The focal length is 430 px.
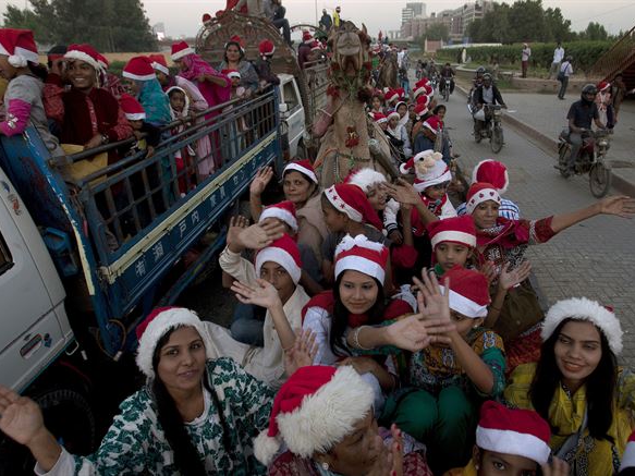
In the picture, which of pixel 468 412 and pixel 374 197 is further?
pixel 374 197

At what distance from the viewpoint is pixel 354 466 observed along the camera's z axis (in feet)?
5.05

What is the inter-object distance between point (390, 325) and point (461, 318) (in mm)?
359

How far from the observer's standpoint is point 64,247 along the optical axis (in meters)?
2.69

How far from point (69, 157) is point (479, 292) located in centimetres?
249

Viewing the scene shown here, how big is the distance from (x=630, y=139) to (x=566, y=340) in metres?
11.8

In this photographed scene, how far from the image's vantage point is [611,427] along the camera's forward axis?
6.67ft

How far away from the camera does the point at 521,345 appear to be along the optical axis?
2.78m

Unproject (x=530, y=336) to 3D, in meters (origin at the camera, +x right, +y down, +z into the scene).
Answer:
(1.37, 0.63, 2.81)

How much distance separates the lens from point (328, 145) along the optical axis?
4.99 m

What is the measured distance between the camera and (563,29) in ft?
192

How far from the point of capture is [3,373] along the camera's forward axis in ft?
7.37

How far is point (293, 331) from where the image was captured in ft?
7.94

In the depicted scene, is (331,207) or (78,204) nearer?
(78,204)

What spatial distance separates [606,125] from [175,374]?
9448 millimetres

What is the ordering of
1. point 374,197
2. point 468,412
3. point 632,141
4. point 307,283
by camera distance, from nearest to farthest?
1. point 468,412
2. point 307,283
3. point 374,197
4. point 632,141

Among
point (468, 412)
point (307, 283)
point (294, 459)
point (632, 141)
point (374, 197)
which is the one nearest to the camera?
point (294, 459)

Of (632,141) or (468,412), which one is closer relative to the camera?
(468,412)

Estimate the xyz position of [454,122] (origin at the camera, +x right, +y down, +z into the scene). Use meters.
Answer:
(4.98, -4.20, 15.87)

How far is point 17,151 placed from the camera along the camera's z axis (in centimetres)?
258

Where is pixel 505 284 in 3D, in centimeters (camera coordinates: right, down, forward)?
(114, 28, 264)

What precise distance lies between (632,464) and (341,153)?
376 cm

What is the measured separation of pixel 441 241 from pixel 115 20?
65.2 meters
